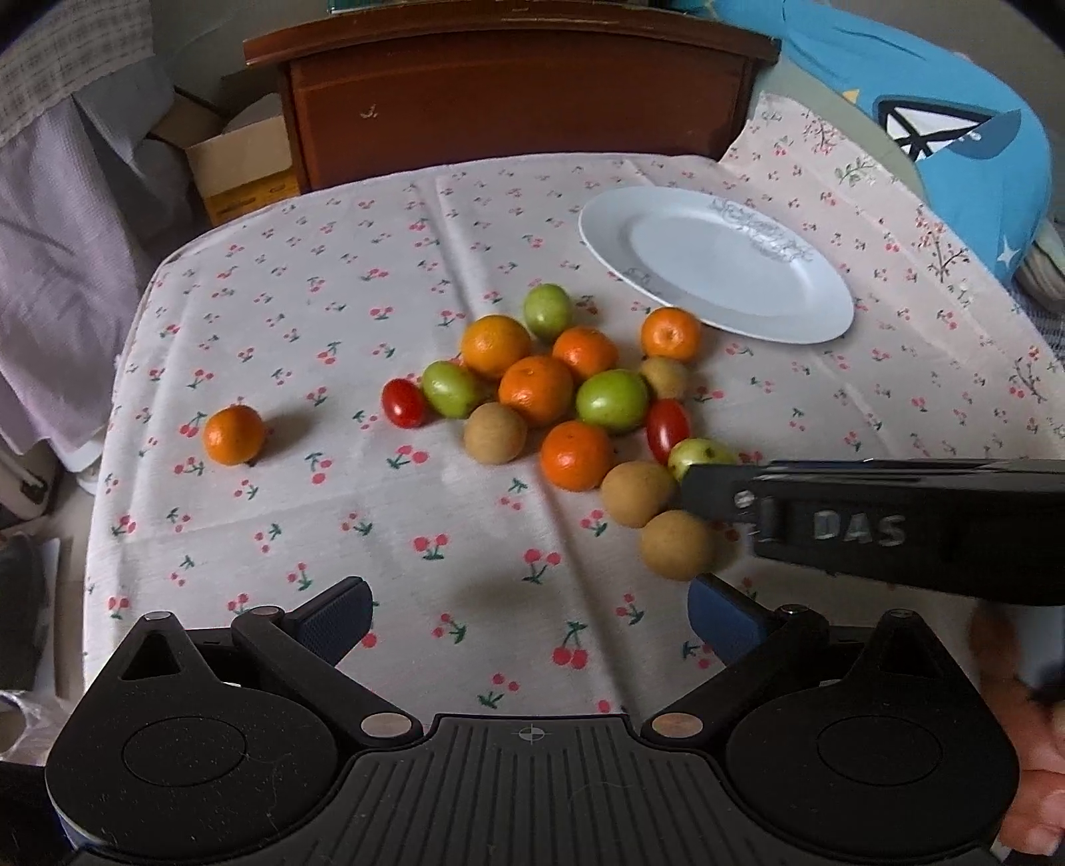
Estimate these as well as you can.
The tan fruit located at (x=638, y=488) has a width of 2.8 cm.
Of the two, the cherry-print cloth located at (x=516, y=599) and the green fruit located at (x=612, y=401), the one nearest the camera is the cherry-print cloth.
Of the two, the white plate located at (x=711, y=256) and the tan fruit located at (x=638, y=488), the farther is the white plate.
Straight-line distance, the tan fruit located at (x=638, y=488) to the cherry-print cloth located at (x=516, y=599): 6.3 cm.
